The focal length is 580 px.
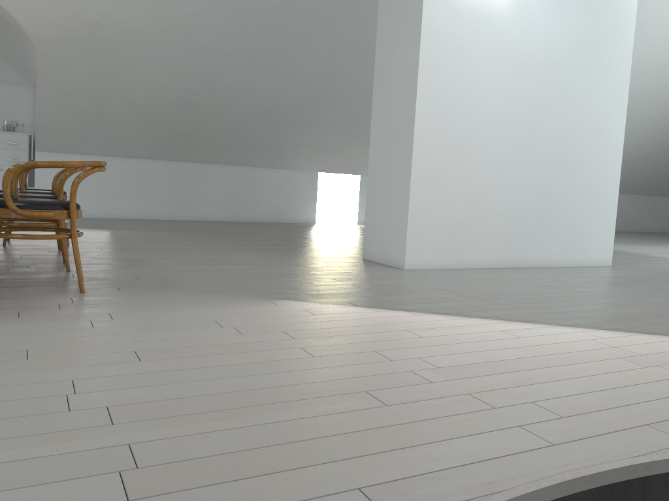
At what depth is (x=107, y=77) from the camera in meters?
7.19

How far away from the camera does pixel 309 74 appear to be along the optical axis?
797 cm

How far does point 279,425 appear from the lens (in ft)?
5.21

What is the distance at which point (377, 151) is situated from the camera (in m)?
5.31

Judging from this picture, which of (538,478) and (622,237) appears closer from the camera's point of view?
(538,478)

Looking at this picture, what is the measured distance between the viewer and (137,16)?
653 centimetres

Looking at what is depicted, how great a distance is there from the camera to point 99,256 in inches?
182

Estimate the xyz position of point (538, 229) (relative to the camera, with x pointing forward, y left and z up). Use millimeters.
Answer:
(5587, -1963, 31)

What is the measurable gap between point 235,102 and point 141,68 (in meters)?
1.38

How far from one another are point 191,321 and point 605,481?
184 cm

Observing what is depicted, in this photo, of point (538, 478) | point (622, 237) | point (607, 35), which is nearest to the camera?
point (538, 478)

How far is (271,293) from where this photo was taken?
3494 millimetres

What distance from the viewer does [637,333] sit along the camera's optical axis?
3005 millimetres

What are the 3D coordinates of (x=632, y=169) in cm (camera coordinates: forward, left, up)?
(1288, -662, 141)

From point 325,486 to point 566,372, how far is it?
4.36 ft

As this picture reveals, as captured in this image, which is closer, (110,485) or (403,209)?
(110,485)

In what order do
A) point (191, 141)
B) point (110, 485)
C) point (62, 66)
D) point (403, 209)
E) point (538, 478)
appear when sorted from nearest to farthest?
1. point (110, 485)
2. point (538, 478)
3. point (403, 209)
4. point (62, 66)
5. point (191, 141)

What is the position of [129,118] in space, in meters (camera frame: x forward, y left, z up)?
(7.90, 2.80, 1.57)

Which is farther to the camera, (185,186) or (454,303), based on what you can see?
(185,186)

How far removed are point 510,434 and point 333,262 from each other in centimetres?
350

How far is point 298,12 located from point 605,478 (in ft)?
21.5

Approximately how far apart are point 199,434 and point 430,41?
13.4 feet

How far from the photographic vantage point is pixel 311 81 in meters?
8.10
